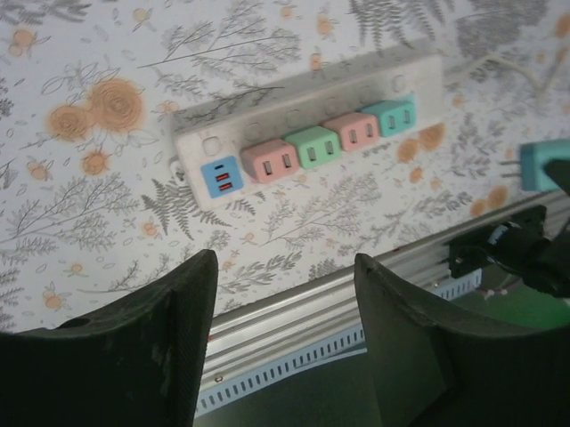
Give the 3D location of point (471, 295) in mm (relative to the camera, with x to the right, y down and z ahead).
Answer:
(326, 140, 593)

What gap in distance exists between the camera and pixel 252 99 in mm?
349

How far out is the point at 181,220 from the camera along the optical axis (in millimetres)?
365

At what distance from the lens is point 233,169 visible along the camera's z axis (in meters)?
0.336

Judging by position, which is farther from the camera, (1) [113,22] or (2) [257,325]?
(2) [257,325]

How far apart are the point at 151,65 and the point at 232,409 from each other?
0.441 meters

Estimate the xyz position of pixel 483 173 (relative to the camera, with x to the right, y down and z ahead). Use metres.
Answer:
(0.294, -0.060, 0.505)

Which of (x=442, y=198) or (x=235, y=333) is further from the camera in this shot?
(x=442, y=198)

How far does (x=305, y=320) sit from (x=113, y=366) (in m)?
0.435

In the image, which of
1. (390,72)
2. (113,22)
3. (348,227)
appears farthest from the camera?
(348,227)

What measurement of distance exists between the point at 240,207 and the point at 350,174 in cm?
14.0

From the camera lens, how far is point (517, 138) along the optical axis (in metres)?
0.507

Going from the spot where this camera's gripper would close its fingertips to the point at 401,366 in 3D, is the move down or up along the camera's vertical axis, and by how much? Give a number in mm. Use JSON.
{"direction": "down", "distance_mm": 20}

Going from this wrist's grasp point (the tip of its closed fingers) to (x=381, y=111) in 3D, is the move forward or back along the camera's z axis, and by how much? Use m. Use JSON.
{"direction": "forward", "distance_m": 0.175}

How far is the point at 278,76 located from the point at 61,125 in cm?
20.4

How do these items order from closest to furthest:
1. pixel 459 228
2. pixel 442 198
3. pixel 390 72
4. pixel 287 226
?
pixel 390 72 < pixel 287 226 < pixel 442 198 < pixel 459 228

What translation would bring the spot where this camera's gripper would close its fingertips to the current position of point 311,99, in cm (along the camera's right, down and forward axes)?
(2.8, -13.1, 19.0)

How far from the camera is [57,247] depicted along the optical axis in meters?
0.330

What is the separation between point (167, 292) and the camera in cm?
9.5

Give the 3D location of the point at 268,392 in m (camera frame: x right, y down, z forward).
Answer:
(-0.019, 0.255, 0.494)

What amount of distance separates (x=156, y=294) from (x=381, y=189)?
0.391 meters

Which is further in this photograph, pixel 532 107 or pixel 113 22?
pixel 532 107

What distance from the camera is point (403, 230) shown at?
1.587 ft

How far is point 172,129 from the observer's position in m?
0.332

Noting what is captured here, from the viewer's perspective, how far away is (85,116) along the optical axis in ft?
0.992

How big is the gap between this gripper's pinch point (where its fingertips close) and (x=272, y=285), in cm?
29.4

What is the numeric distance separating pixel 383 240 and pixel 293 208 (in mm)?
149
